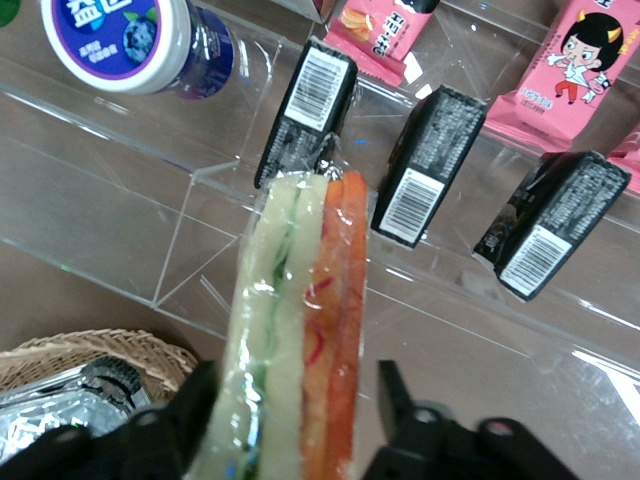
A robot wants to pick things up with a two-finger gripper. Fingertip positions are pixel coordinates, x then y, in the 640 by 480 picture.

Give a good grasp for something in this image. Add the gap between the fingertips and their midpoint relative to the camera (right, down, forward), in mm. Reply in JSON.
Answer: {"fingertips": [[127, 298], [130, 271]], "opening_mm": 28, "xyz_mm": [-183, 42, 360]}

